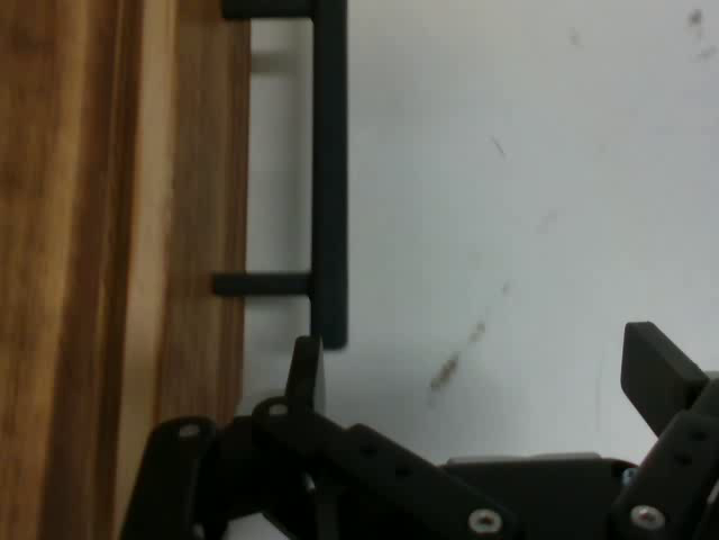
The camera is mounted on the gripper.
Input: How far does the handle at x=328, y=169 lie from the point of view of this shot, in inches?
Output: 10.8 inches
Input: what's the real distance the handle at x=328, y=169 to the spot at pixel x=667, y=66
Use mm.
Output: 187 millimeters
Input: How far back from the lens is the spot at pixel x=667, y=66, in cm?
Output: 33.9 centimeters
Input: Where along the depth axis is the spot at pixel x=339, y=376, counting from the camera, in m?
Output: 0.321 meters
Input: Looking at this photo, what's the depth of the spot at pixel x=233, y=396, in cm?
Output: 30.1 centimeters
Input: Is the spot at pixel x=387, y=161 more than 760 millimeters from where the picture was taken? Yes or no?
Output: no
